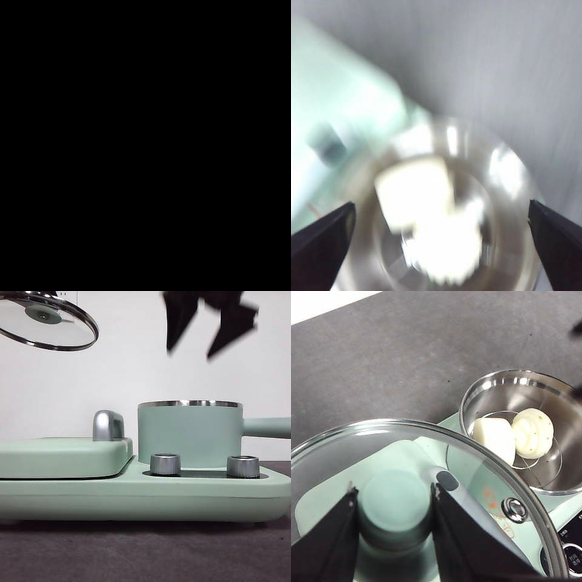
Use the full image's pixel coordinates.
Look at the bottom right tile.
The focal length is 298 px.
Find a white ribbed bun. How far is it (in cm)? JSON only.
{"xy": [533, 433], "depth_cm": 34.4}
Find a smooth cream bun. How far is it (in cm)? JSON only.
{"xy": [494, 436], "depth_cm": 33.8}
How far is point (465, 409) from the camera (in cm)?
33.7
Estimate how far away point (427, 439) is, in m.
0.18
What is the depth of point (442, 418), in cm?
49.1
